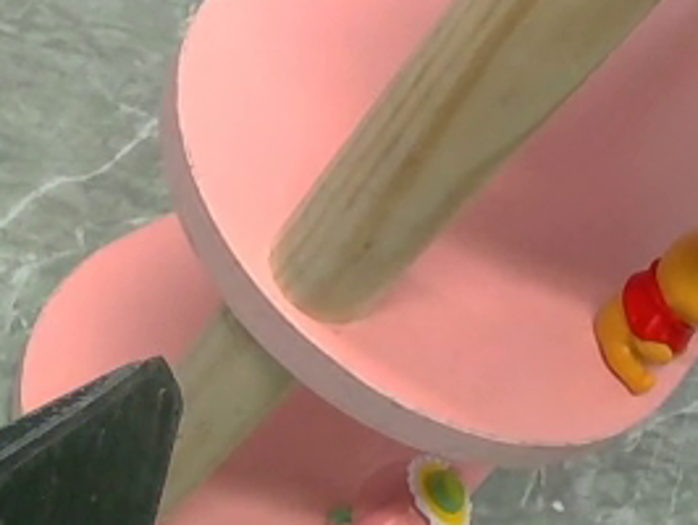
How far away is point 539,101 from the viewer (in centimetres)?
19.2

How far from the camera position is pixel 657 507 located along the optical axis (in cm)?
53.8

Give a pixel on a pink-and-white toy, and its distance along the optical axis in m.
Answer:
(402, 523), 0.365 m

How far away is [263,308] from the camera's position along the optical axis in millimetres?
251

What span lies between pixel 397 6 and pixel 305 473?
19.1 cm

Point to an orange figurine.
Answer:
(675,305)

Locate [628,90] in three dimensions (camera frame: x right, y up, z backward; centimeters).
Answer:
(10.4, 6.4, -37.4)

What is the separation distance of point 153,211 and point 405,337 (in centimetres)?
26.2

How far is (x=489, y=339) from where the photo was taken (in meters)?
0.272

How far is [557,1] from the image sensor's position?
0.176m

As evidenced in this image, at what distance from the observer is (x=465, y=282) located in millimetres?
279

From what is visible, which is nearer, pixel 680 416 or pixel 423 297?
pixel 423 297

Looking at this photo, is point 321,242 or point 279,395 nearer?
point 321,242

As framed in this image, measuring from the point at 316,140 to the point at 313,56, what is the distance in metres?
0.032

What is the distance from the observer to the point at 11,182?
1.541ft

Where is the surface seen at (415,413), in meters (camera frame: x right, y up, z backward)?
(0.017, -0.037, -0.250)

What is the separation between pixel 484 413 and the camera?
0.256 metres

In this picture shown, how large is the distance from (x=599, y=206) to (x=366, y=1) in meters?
0.099

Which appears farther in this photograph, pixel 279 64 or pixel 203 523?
pixel 203 523
